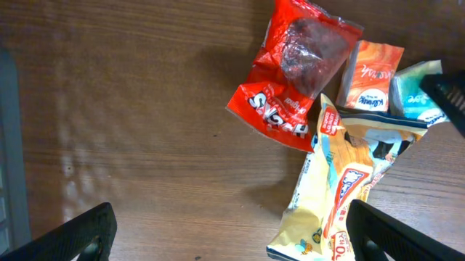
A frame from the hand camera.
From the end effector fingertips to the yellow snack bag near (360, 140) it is 197 mm.
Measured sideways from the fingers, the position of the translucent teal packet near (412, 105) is 207 mm right.
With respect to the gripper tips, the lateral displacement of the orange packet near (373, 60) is 153 mm right.
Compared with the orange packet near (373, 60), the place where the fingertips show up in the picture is lower.
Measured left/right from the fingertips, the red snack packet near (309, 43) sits 78 mm right.
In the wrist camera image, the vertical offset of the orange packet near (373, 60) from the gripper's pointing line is 30 mm up.
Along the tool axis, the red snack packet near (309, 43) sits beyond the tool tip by 186 mm.
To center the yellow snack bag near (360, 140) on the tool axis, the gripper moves 131 mm right and 42 mm down.
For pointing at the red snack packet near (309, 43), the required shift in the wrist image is up.
